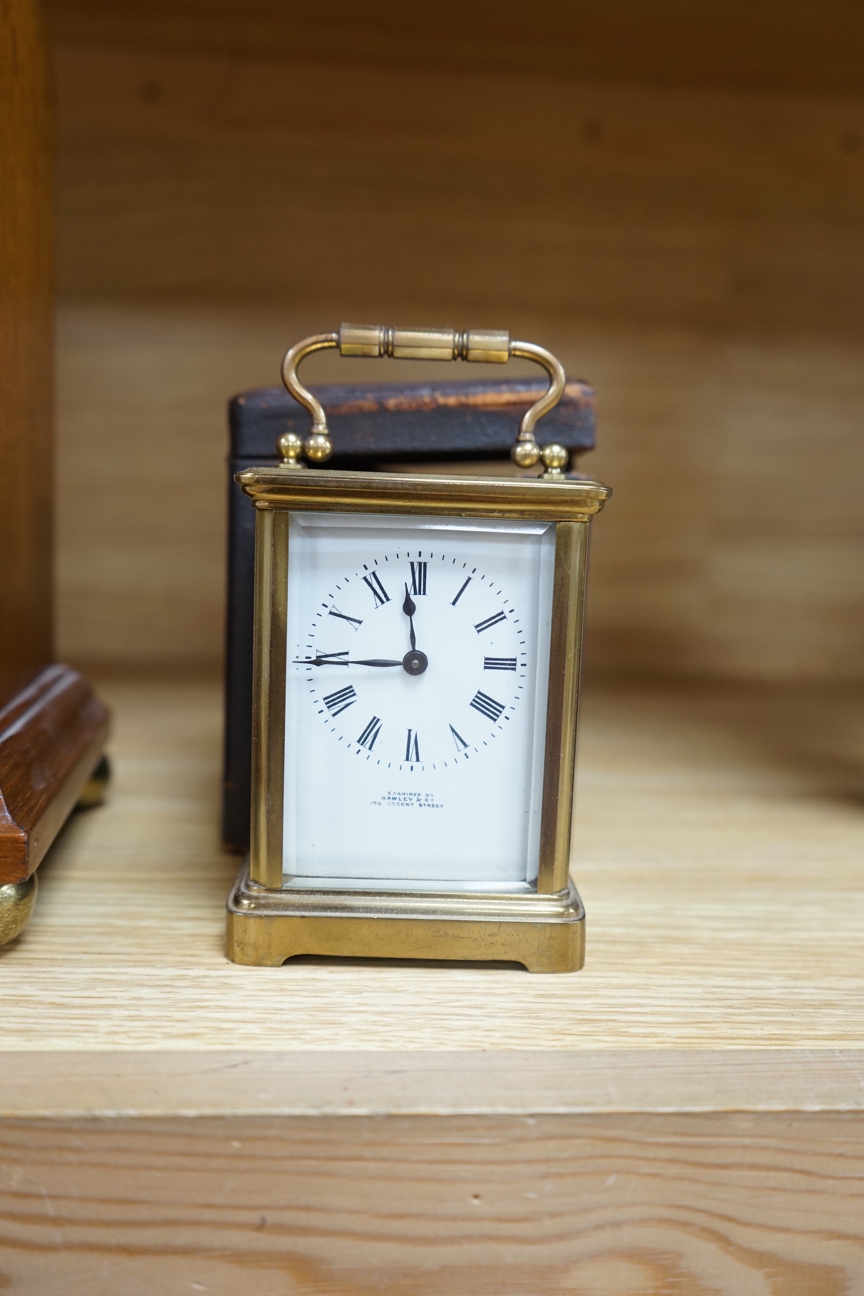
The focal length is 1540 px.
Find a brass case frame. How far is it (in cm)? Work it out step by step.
Location: (411, 911)
Edge pixels: (403, 954), (423, 476)
Size in pixels = √((423 − 403)² + (954 − 476)²) = 478 px
Actual size ≈ 11.2 cm
Distance = focal length × actual size ÷ size in pixels = 1540 × 11.2 ÷ 478 = 36.1 cm
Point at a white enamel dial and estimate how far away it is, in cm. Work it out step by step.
Location: (416, 700)
Edge pixels: (408, 884), (424, 519)
Size in pixels = √((424 − 408)² + (884 − 519)²) = 365 px
Actual size ≈ 8.7 cm
Distance = focal length × actual size ÷ size in pixels = 1540 × 8.7 ÷ 365 = 36.7 cm
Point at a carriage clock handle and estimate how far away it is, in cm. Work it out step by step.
Location: (423, 350)
Edge pixels: (283, 376), (562, 386)
Size in pixels = √((562 − 283)² + (386 − 376)²) = 279 px
Actual size ≈ 6.5 cm
Distance = focal length × actual size ÷ size in pixels = 1540 × 6.5 ÷ 279 = 35.9 cm
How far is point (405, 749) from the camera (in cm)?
36.8
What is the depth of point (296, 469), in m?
0.35
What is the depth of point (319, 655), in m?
0.36
